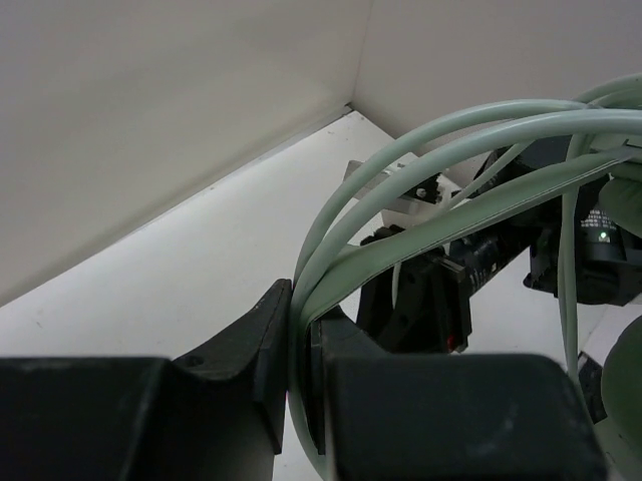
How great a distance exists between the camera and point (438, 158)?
11.2 cm

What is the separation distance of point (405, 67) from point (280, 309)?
0.871 metres

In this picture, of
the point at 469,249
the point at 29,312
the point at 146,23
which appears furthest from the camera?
the point at 29,312

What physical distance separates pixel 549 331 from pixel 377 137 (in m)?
0.552

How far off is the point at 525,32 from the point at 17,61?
73.1 centimetres

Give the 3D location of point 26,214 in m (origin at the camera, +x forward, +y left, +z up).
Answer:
(0.564, 0.432, 0.045)

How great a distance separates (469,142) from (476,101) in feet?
2.524

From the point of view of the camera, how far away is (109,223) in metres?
0.691

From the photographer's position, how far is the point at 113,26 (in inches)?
18.95

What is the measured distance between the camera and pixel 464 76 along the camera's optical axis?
30.34 inches

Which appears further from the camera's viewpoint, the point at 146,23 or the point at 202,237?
the point at 202,237

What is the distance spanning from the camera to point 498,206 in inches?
4.57

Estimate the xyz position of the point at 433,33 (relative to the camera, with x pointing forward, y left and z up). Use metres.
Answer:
(0.765, -0.217, 0.418)

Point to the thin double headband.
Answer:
(431, 135)

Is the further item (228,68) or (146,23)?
(228,68)

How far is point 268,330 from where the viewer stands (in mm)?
94

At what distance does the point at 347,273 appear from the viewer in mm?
116

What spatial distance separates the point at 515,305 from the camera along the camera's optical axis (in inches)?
28.76
